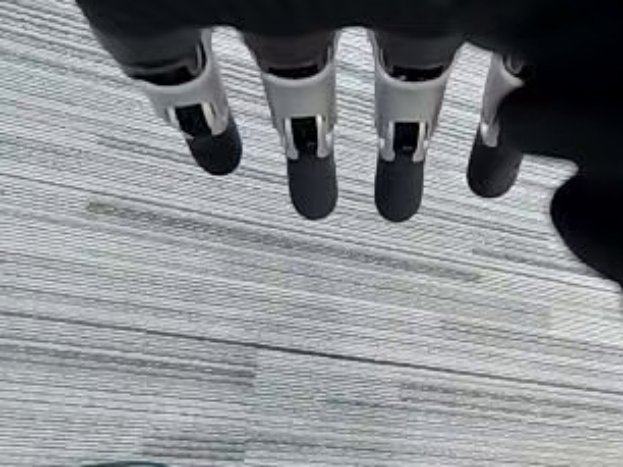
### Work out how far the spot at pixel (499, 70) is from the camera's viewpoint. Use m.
It's 0.129 m away.

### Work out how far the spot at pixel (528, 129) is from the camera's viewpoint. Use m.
It's 0.065 m away.

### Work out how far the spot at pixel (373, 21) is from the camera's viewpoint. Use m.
It's 0.087 m away.

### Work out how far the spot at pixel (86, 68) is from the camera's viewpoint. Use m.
It's 0.635 m away.

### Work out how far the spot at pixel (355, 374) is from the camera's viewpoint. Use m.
It's 0.597 m away.

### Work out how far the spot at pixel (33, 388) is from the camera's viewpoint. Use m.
It's 0.558 m away.

